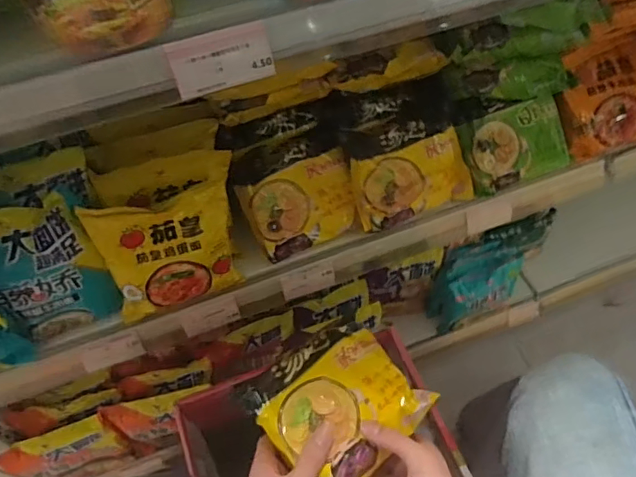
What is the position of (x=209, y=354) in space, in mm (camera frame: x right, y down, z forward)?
(-171, 183, 808)

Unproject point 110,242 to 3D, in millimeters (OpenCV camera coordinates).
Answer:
(-213, 4, 527)

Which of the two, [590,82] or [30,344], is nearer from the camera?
[30,344]

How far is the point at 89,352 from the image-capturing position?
1.926ft

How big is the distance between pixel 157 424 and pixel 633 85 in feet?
2.74

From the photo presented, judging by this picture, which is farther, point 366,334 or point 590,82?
point 590,82

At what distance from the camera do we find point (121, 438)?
79.0cm

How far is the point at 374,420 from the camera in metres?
0.47

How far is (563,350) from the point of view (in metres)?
1.17

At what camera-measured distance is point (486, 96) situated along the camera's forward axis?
654 mm

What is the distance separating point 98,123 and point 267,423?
0.38 metres

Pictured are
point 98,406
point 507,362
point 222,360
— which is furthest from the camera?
point 507,362

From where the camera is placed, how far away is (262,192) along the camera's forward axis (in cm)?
60.1

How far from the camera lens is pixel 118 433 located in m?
0.78

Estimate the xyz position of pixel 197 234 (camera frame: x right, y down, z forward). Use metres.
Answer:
(-0.130, -0.004, 0.549)

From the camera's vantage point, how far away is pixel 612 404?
1.623 ft

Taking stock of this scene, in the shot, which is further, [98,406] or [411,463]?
[98,406]

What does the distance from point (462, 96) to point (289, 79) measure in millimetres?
226

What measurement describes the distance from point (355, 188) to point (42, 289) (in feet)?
1.20

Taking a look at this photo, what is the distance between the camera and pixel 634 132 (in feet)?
2.34

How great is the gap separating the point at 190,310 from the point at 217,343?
203 millimetres

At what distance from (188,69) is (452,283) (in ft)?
2.19

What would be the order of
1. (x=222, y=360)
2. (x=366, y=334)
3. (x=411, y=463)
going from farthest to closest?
(x=222, y=360) > (x=366, y=334) > (x=411, y=463)
